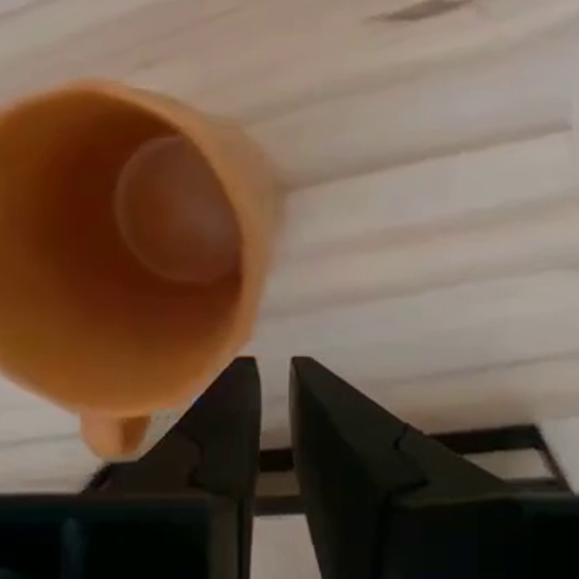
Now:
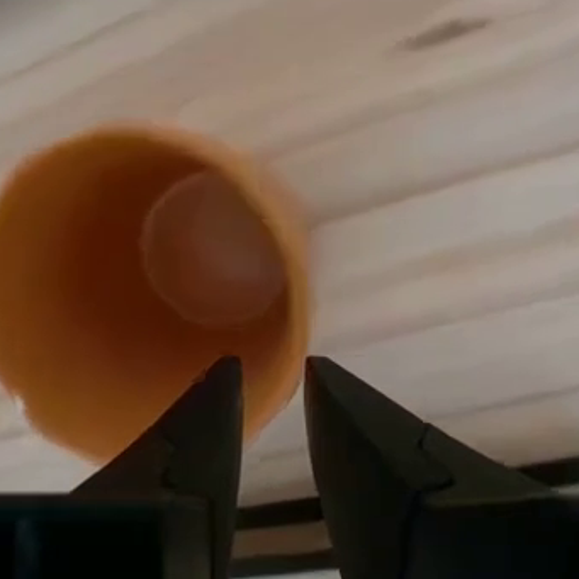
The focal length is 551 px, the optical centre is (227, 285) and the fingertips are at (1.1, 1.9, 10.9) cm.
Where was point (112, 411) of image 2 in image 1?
[79, 359]
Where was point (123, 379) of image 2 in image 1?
[89, 329]
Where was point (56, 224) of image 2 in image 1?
[28, 178]
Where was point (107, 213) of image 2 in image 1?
[79, 169]
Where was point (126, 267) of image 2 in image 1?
[97, 222]
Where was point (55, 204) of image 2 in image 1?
[26, 158]
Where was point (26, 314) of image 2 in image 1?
out of view
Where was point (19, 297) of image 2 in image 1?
out of view
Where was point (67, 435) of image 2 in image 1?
[34, 379]
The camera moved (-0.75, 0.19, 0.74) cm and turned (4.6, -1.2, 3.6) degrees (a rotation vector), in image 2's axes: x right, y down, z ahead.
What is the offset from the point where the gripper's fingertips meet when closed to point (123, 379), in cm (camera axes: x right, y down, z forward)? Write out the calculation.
In image 1: (89, 329)
Lens distortion: small
Without the rotation = (89, 329) rotated by (-4.6, 1.2, -3.6) degrees = (104, 382)
Parallax in x = 104 - 123 = -19 px
Pixels from centre = 104 - 227 = -123 px
Depth = (focal length * move right - pixels from centre * move ahead) / parallax = (551 * (-0.75) - (-123) * 0.74) / (-19) = (-413.25 - (-91.02)) / (-19) = -322.23 / (-19) = 17.0 cm
Right of the camera = (x - centre x) * depth / focal length = (123 - 227) * 17.0 / 551 = -3.2 cm
Down from the camera = (y - centre y) * depth / focal length = (379 - 285) * 17.0 / 551 = 2.9 cm
From the fingertips = (right, down, depth) - fingertips = (-3.2, 2.9, 17.0) - (1.1, 1.9, 10.9) = (-4.3, 1.0, 6.1) cm
Between the fingers? no
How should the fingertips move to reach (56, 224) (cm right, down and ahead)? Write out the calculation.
In image 1: (28, 178)
Lens distortion: small
Without the rotation = (28, 178) rotated by (-4.6, 1.2, -3.6) degrees = (38, 236)
Parallax in x = 38 - 56 = -18 px
Pixels from centre = 38 - 227 = -189 px
Depth = (focal length * move right - pixels from centre * move ahead) / parallax = (551 * (-0.75) - (-189) * 0.74) / (-18) = (-413.25 - (-139.86)) / (-18) = -273.39 / (-18) = 15.2 cm
Right of the camera = (x - centre x) * depth / focal length = (56 - 227) * 15.2 / 551 = -4.7 cm
Down from the camera = (y - centre y) * depth / focal length = (224 - 285) * 15.2 / 551 = -1.7 cm
From the fingertips = (right, down, depth) - fingertips = (-4.7, -1.7, 15.2) - (1.1, 1.9, 10.9) = (-5.8, -3.6, 4.3) cm
Between the fingers? no
